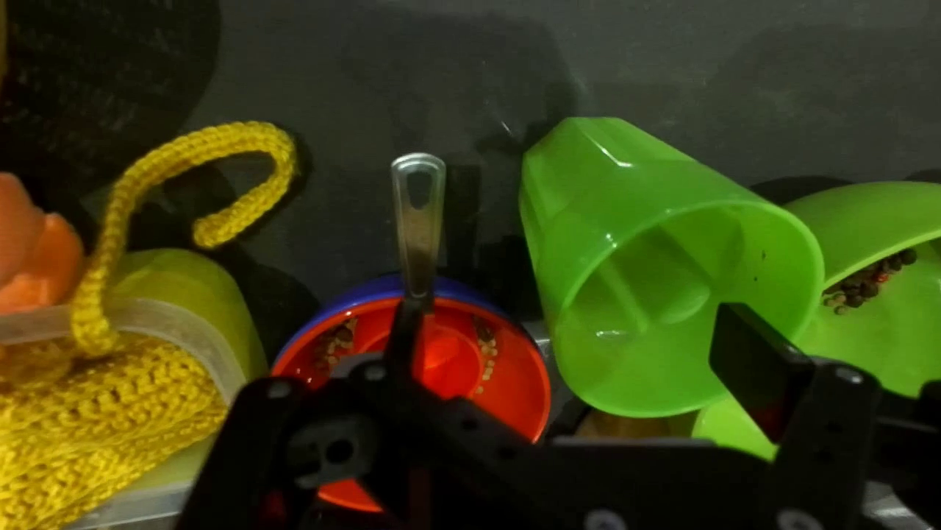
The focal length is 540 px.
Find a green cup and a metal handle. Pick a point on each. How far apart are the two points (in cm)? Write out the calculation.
Green cup: pixel (658, 241), depth ≈ 24.3 cm
Metal handle: pixel (416, 166), depth ≈ 20.1 cm
Difference in the image plane ≈ 10.8 cm
Depth difference = 24.3 − 20.1 = 4.2 cm
Straight-line distance = √(difference in the image plane² + depth difference²) = √(10.8² + 4.2²) = 11.6 cm
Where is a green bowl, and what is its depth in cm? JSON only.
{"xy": [873, 219], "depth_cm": 20.1}
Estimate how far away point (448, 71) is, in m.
0.229
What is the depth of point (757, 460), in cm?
9.3
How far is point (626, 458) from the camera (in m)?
0.093
